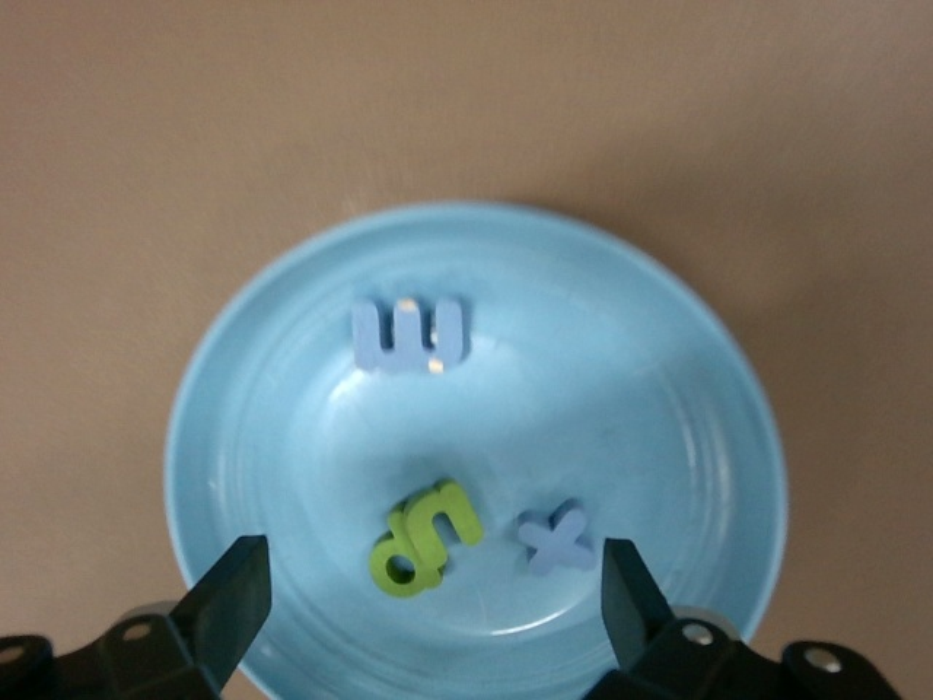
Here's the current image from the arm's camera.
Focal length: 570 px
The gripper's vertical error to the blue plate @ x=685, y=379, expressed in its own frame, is 0.053 meters up.
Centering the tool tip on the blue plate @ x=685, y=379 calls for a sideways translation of 0.079 meters to the right.
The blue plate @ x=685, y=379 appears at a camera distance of 0.180 meters.
